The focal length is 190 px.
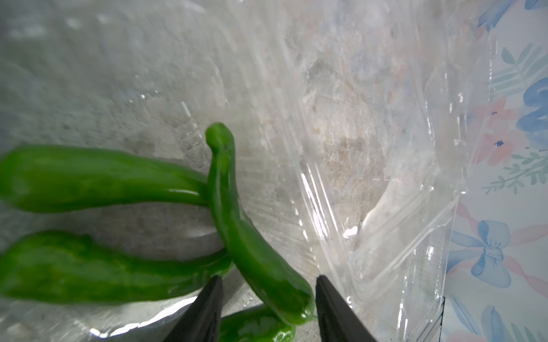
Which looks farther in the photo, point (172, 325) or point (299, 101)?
point (299, 101)

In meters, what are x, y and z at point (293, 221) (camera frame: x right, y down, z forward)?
(0.019, 0.035, 0.153)

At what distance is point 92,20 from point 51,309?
0.370 ft

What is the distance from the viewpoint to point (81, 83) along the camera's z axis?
0.255 feet

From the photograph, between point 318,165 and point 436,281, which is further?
point 436,281

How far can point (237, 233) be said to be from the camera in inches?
3.39

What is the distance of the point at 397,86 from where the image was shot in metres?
0.23

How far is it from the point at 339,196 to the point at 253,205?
94mm

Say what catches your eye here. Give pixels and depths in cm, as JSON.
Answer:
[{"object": "pepper", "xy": [237, 225], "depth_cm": 8.7}]

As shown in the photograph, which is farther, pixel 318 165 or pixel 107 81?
pixel 318 165

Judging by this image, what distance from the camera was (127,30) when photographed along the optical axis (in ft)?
0.28

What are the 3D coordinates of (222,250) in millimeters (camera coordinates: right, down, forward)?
(-29, 44, 117)

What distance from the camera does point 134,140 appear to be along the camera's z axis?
90mm

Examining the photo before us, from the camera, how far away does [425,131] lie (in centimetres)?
30.1

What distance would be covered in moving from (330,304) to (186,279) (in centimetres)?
6.7

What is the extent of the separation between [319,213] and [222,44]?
0.14 meters

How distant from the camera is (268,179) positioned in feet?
0.44

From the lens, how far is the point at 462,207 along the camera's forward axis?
1.593 ft
